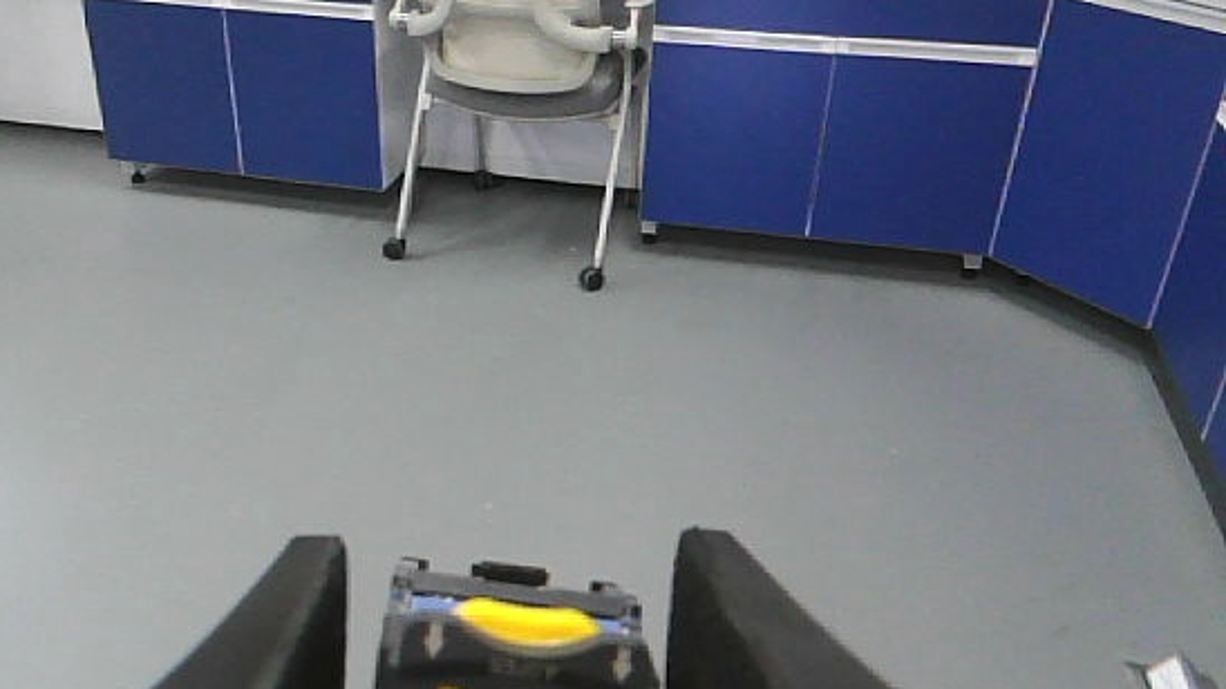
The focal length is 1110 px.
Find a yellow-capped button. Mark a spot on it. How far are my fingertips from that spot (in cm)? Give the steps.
Where the fingertips would meet: at (508, 617), depth ~ 12.0 cm
Yellow-capped button: at (533, 627), depth ~ 11.5 cm
Ahead = object depth - fingertip depth = 11.5 - 12.0 = -0.5 cm
Right of the fingertips ~ 0.3 cm
Down from the fingertips ~ 0.0 cm
Total distance = sqrt(ahead**2 + right**2 + down**2) = sqrt((-0.5)**2 + 0.3**2 + 0.0**2) = 0.6 cm
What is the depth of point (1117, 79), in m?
2.149
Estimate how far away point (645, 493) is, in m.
1.832
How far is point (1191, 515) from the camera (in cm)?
181.0
